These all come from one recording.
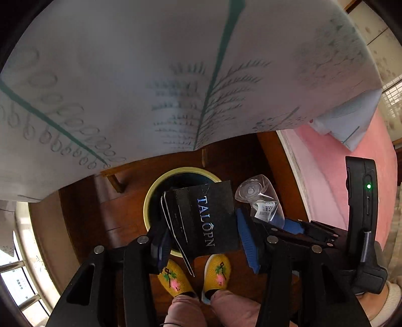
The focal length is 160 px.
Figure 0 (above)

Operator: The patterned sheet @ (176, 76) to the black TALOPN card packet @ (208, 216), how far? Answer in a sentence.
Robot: Measured in 3D, the distance from the patterned sheet @ (176, 76) to the black TALOPN card packet @ (208, 216) is 8.7 cm.
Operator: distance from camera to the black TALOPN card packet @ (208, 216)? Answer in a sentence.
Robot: From the viewpoint of this photo, the black TALOPN card packet @ (208, 216) is 10.3 cm away.
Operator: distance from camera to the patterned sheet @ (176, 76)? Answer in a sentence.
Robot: The distance from the camera to the patterned sheet @ (176, 76) is 5.4 cm.
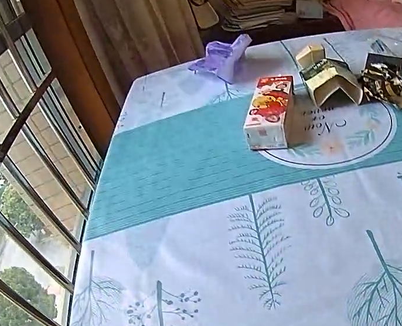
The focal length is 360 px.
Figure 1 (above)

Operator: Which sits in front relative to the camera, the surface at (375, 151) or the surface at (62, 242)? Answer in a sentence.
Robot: Weighing the surface at (375, 151) against the surface at (62, 242) for camera distance, the nearer is the surface at (375, 151).
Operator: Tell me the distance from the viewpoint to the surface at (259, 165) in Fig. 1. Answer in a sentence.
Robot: By my estimate, the surface at (259, 165) in Fig. 1 is 44.7 cm from the camera.
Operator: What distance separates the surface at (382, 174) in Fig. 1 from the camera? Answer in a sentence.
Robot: In camera coordinates, the surface at (382, 174) in Fig. 1 has a depth of 37.4 cm.
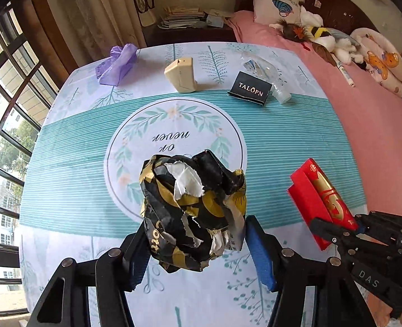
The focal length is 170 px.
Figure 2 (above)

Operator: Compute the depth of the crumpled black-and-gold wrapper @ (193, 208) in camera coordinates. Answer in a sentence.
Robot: Seen from the camera, the crumpled black-and-gold wrapper @ (193, 208) lies at a depth of 8.4 cm.
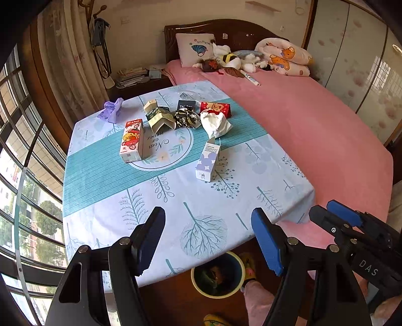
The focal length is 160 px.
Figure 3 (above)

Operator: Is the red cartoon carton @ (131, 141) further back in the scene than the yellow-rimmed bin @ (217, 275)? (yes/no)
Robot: No.
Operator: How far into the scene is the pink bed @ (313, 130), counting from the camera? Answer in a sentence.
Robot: The estimated depth of the pink bed @ (313, 130) from the camera is 72.4 cm.
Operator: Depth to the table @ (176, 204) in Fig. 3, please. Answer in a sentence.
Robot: From the lens, the table @ (176, 204) in Fig. 3 is about 31.5 cm away.
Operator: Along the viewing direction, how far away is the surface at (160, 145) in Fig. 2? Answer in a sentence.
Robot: The surface at (160, 145) in Fig. 2 sits 23.4 cm from the camera.
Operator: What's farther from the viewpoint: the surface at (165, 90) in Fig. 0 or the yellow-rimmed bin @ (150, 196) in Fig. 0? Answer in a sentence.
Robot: Of the two, the surface at (165, 90) in Fig. 0 and the yellow-rimmed bin @ (150, 196) in Fig. 0, the farther is the yellow-rimmed bin @ (150, 196) in Fig. 0.
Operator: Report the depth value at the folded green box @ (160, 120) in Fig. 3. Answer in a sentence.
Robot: The folded green box @ (160, 120) in Fig. 3 sits 39.5 cm from the camera.
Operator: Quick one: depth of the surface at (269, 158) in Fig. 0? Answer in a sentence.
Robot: The distance from the camera to the surface at (269, 158) in Fig. 0 is 58.1 cm.
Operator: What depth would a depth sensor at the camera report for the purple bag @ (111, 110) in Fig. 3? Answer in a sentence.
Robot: The distance between the camera and the purple bag @ (111, 110) in Fig. 3 comes out to 44.2 cm.
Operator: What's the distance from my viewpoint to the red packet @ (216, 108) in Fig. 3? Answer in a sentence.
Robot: The depth of the red packet @ (216, 108) in Fig. 3 is 45.9 cm.
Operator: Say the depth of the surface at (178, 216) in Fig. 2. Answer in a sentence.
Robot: The surface at (178, 216) in Fig. 2 lies at roughly 8.6 cm from the camera.
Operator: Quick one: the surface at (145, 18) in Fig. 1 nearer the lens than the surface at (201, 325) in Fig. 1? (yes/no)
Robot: No.
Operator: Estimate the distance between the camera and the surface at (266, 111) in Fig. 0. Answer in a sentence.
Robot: The surface at (266, 111) in Fig. 0 is at a depth of 11.4 cm.
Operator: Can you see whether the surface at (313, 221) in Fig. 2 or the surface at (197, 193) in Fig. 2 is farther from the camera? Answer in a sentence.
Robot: For the surface at (313, 221) in Fig. 2 versus the surface at (197, 193) in Fig. 2, the deeper object is the surface at (313, 221) in Fig. 2.
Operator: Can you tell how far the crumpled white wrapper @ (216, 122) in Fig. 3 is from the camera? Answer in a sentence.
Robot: The crumpled white wrapper @ (216, 122) in Fig. 3 appears at a camera distance of 38.9 cm.
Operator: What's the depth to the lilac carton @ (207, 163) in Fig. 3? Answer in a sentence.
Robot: The distance between the lens and the lilac carton @ (207, 163) in Fig. 3 is 33.4 cm.
